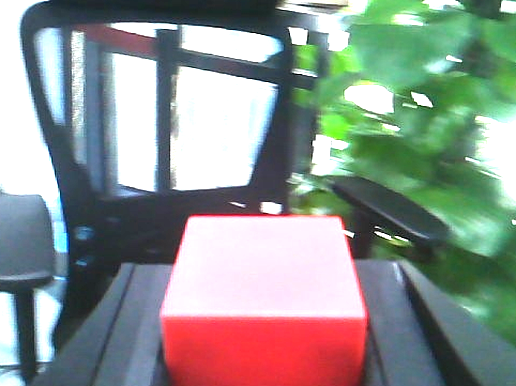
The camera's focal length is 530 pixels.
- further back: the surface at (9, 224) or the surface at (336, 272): surface at (9, 224)
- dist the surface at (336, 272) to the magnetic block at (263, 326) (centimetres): 1.6
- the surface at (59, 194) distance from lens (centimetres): 86.7
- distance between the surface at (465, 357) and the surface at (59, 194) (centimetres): 86.8
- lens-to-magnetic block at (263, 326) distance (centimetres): 7.9
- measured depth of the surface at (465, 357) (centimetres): 7.4
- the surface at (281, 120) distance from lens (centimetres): 100.4
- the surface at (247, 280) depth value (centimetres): 8.6
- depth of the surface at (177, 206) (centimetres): 99.7
